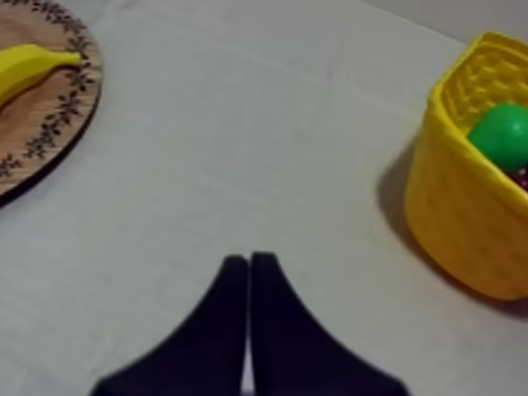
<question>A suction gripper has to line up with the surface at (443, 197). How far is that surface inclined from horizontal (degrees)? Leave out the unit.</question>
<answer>80</answer>
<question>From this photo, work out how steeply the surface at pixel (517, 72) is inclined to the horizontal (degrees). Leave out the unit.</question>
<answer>80</answer>
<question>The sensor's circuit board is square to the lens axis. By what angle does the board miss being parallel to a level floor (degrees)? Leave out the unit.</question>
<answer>41</answer>
